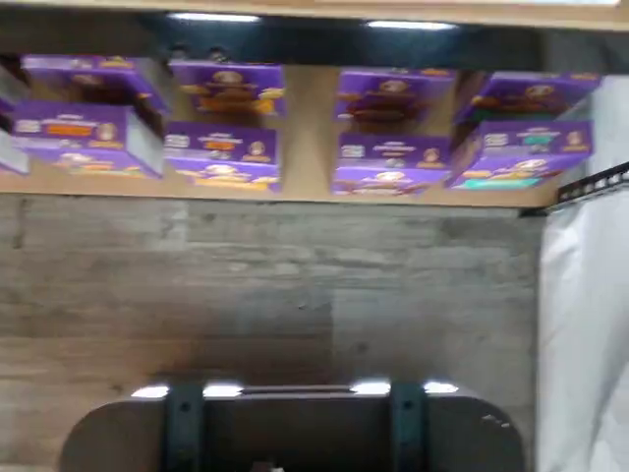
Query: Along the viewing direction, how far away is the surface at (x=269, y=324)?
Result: 38.4 inches.
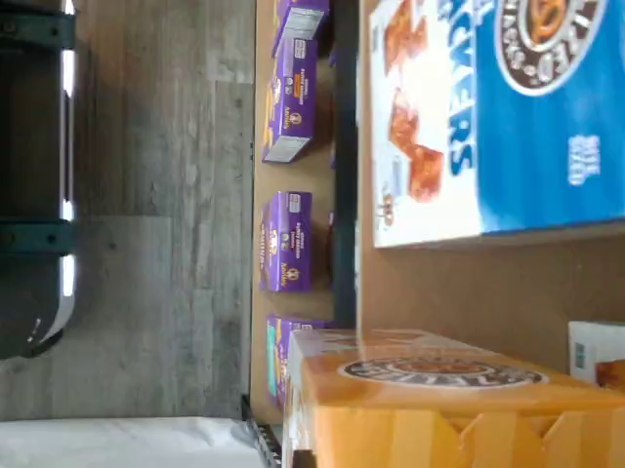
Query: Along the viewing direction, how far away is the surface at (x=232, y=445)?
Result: 37.1 inches.
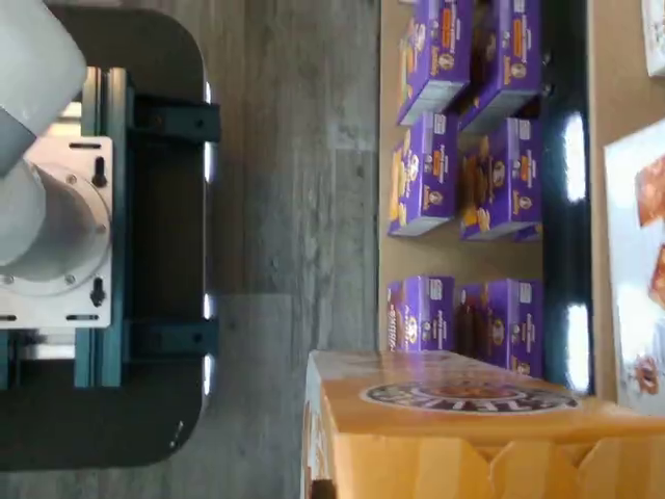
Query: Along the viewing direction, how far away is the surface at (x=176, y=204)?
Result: 27.5 inches.
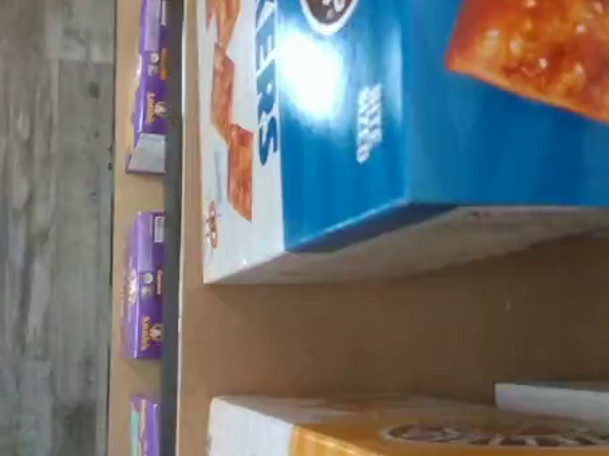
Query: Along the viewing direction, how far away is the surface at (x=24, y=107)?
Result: 40.0 inches.
